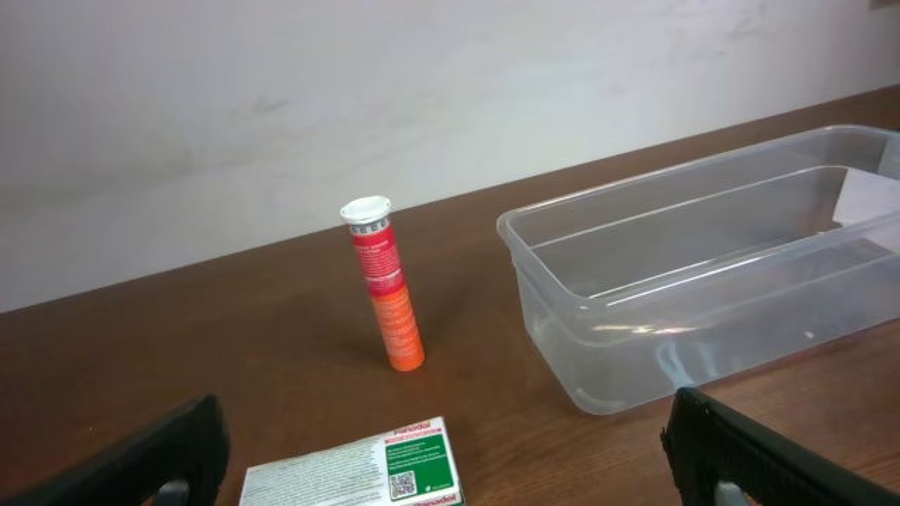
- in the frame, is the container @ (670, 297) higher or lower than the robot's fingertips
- In the frame, the container @ (670, 297) appears higher than the robot's fingertips.
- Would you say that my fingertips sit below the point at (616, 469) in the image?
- No.
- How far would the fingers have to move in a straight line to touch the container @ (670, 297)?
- I'd put it at 18.3 centimetres.
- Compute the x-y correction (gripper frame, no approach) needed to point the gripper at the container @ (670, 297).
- It's 11.4 centimetres to the right and 5.2 centimetres down.
